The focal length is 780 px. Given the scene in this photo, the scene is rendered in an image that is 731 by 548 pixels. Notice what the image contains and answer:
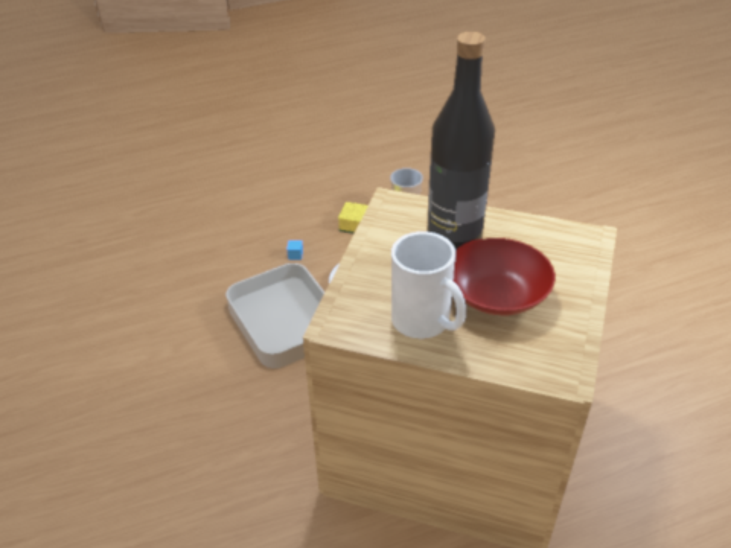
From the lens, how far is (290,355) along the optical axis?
1376 mm

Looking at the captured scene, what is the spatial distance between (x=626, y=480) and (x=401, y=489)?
36.4cm

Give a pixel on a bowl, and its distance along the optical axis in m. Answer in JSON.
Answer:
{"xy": [503, 276], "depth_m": 1.027}

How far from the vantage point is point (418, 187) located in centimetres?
161.0

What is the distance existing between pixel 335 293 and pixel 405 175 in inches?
27.16

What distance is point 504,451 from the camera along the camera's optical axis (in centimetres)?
97.9

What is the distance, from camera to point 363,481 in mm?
1130

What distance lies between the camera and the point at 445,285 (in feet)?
2.92

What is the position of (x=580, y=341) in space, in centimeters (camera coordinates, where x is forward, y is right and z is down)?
(94.6, 25.9, 8.2)

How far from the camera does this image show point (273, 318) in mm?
1469

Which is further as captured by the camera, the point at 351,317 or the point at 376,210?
the point at 376,210

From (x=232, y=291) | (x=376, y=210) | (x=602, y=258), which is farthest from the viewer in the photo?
(x=232, y=291)

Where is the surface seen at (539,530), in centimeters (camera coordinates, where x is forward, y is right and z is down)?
(107.3, 24.1, 35.5)

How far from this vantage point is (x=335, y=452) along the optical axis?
1.10m

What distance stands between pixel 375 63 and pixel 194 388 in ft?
3.93

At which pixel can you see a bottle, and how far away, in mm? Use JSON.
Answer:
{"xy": [462, 151], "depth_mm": 930}

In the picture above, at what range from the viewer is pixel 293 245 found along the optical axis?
1.59 metres

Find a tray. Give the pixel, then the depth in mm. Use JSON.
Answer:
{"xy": [276, 312], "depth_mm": 1481}

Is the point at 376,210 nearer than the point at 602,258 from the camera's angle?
No

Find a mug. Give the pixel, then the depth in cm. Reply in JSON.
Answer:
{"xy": [424, 289], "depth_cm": 89.8}

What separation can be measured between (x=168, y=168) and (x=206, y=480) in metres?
0.88
